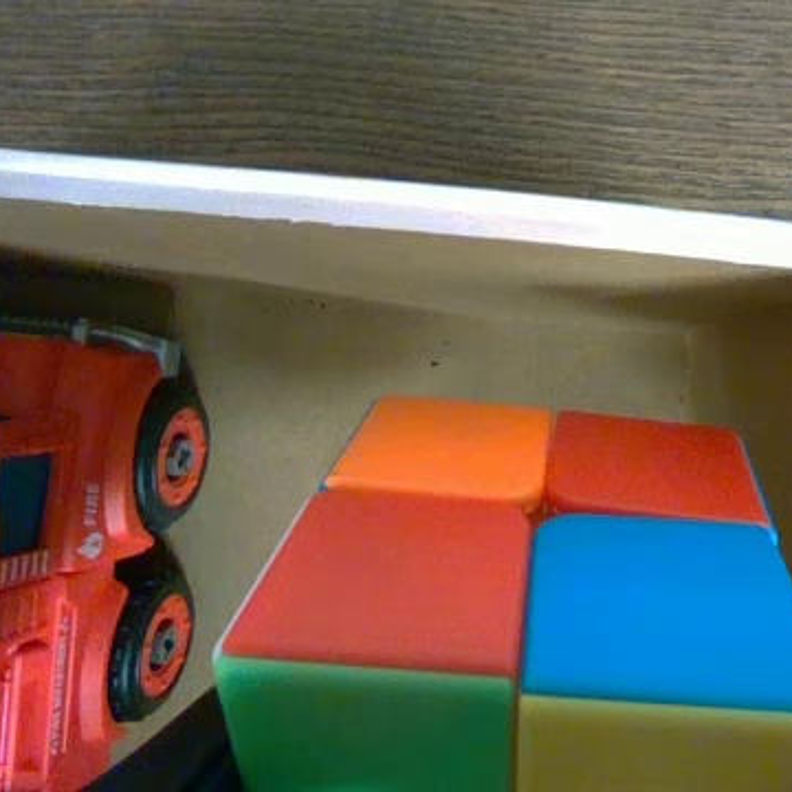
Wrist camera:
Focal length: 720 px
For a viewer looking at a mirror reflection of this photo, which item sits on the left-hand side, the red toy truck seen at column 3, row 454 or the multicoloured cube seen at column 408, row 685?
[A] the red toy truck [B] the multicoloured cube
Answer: [B] the multicoloured cube
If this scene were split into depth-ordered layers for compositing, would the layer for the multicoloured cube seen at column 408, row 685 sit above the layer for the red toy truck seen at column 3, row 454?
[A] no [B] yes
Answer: [B] yes
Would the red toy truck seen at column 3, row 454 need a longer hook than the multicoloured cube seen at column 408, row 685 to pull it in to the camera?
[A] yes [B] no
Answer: [A] yes
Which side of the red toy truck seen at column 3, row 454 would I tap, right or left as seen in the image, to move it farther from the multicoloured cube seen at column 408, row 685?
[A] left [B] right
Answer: [B] right
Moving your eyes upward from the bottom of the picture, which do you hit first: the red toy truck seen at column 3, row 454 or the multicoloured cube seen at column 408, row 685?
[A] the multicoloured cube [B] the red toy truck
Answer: [A] the multicoloured cube
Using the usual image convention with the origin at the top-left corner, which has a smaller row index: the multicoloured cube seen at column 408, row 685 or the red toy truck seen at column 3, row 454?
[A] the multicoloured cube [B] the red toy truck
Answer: [B] the red toy truck
